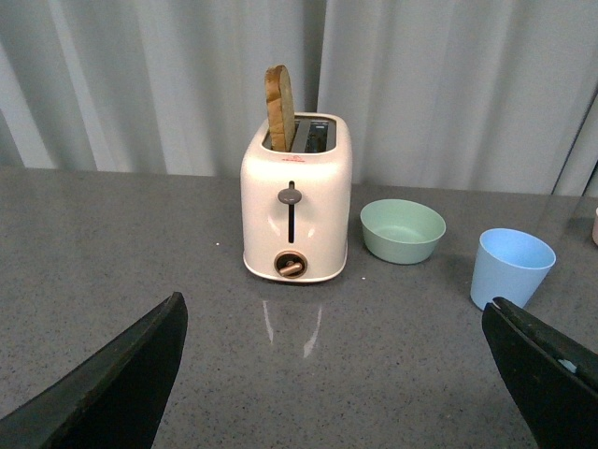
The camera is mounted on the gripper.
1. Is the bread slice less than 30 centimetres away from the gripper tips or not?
No
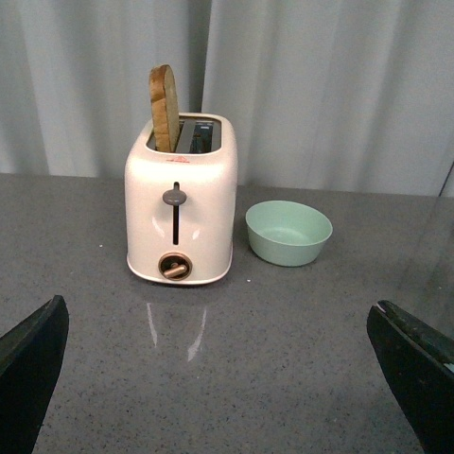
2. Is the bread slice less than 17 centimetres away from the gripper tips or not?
No
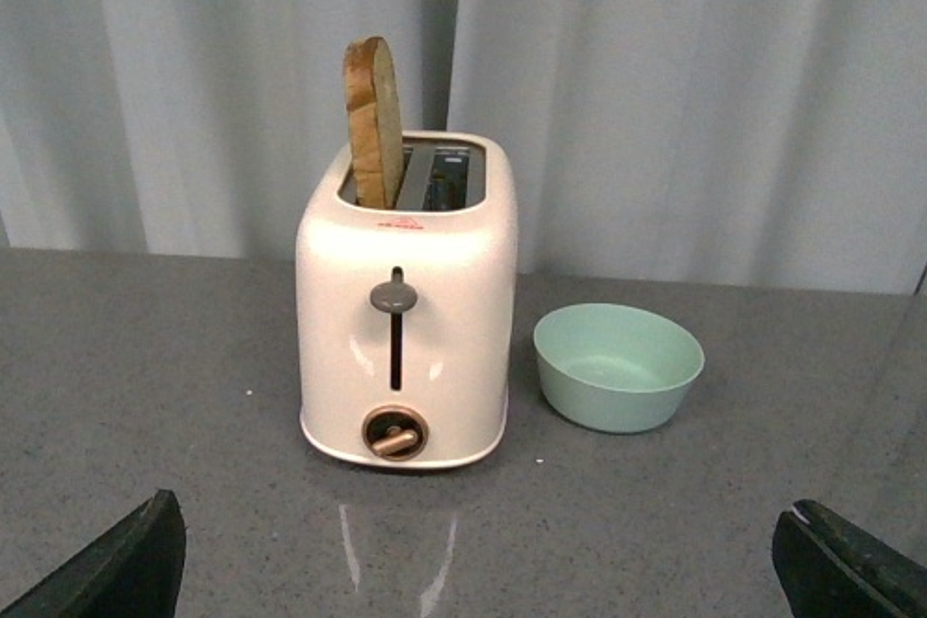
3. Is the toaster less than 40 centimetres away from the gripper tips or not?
Yes
